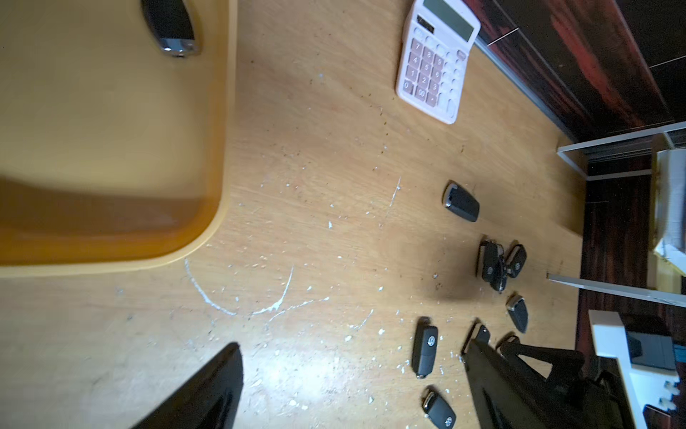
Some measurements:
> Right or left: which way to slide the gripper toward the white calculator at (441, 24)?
From what I can see, right.
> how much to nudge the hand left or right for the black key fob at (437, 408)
Something like 13 centimeters right.
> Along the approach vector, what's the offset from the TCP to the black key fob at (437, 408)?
It's 13 centimeters.
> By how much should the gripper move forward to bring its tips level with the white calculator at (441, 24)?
It's 36 centimeters.
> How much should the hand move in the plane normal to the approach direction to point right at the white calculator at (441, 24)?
Move the gripper 13 centimeters right and 16 centimeters up.
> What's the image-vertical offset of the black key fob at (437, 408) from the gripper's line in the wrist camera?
Should be 31 centimeters down.
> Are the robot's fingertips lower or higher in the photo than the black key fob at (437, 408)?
The robot's fingertips are higher in the photo.
